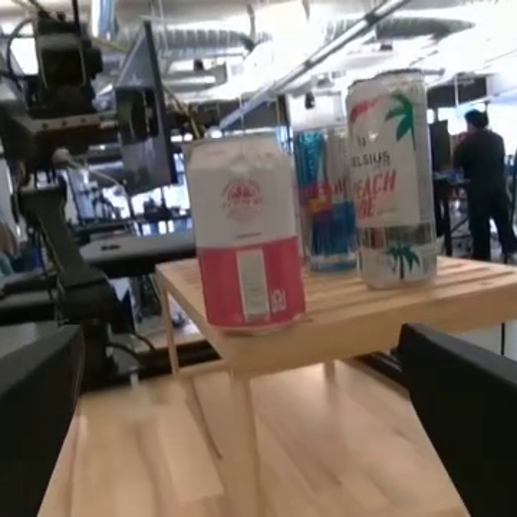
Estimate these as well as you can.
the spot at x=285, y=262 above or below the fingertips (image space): Above.
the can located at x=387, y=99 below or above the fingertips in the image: Above.
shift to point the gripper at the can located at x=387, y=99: Right 11.9 centimeters / up 4.8 centimeters.
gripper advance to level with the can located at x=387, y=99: 25.0 centimeters.
